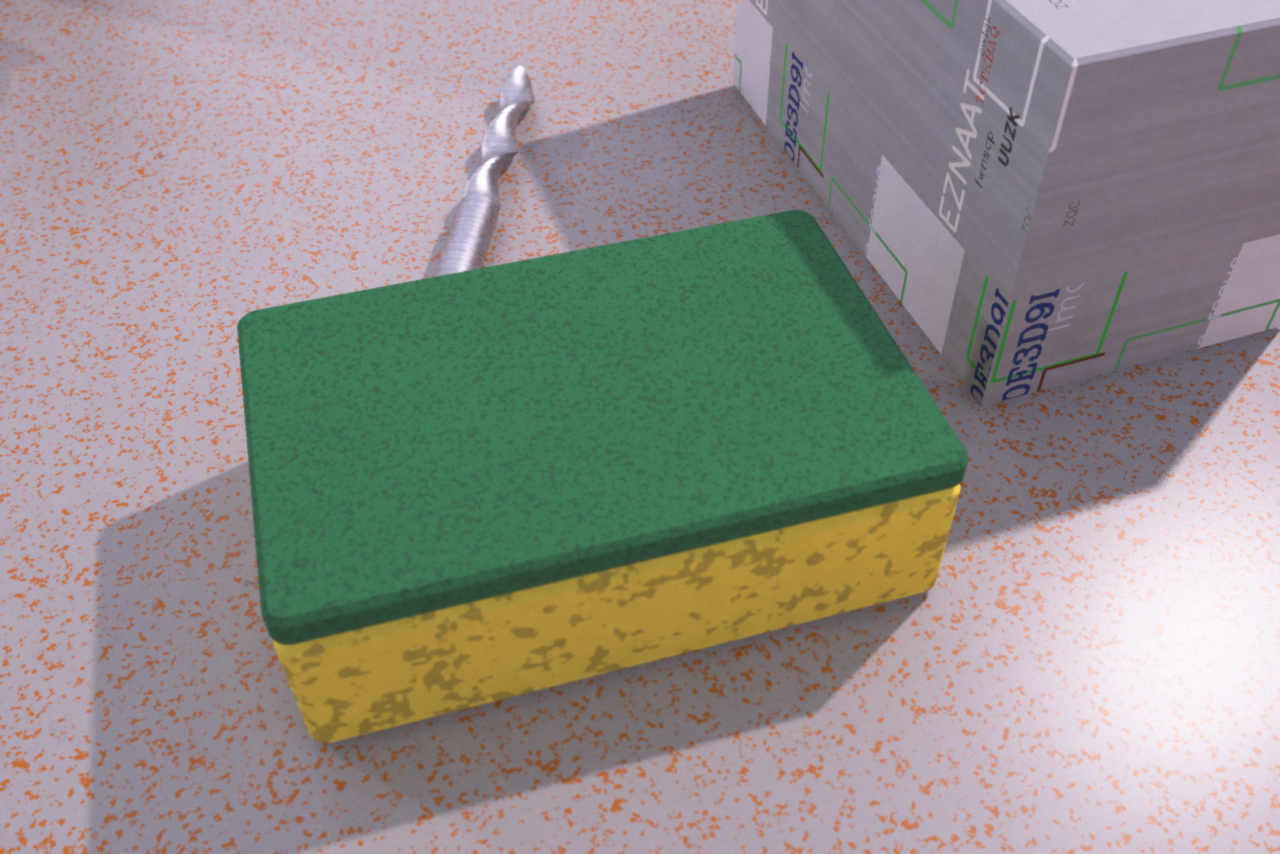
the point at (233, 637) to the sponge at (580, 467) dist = 6.8 cm
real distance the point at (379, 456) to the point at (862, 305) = 8.4 cm
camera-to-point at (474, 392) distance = 19.2 cm
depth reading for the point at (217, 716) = 19.0 cm
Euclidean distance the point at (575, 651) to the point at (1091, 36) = 12.4 cm
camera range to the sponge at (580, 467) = 18.1 cm
